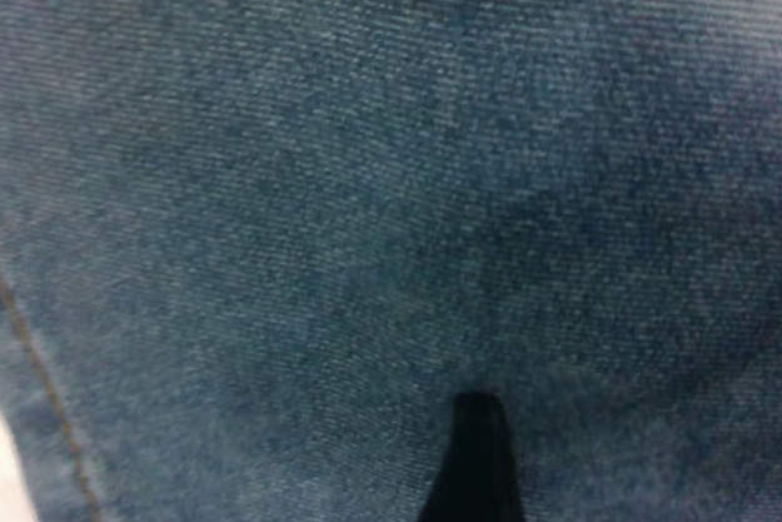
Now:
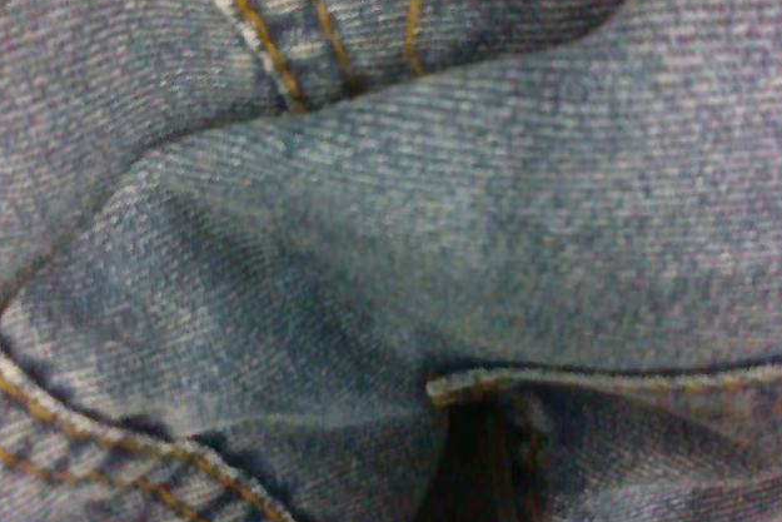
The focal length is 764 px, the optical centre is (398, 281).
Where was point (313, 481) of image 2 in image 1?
out of view
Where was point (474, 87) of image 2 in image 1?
out of view
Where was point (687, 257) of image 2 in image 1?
out of view
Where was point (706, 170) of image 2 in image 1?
out of view
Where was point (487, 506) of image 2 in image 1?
on the gripper
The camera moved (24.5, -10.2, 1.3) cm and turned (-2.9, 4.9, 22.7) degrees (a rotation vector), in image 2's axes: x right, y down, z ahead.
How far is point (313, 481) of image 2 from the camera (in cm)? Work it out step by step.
Match in image 1: out of view, so can't triangulate
Depth ~ 12.1 cm
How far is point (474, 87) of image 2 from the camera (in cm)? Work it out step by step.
Match in image 1: out of view, so can't triangulate
Depth ~ 9.1 cm
